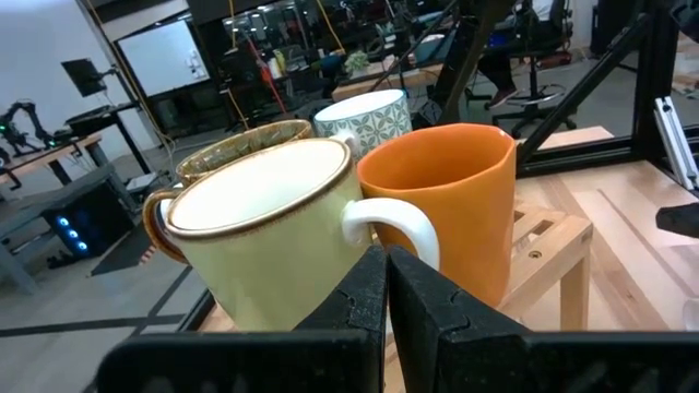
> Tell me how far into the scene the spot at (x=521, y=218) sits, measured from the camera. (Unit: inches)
11.4
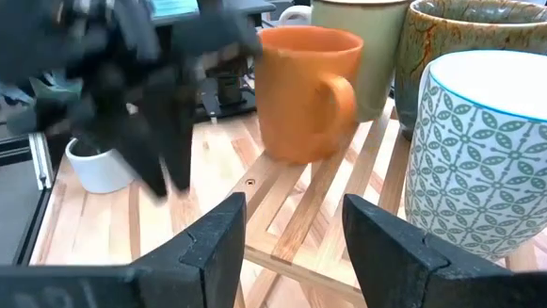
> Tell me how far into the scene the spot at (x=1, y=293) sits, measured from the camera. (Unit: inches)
1.3
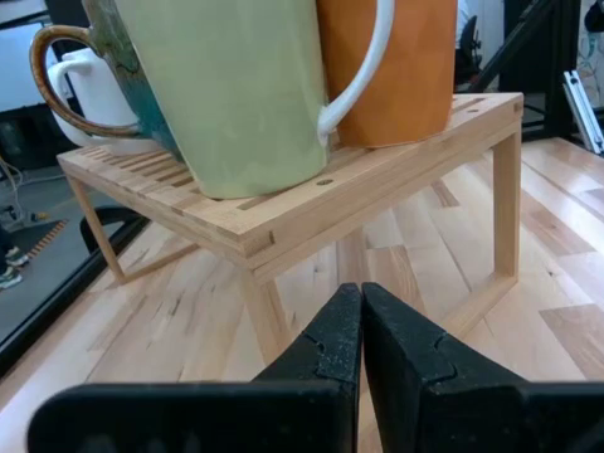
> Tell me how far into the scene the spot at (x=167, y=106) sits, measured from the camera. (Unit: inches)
7.0
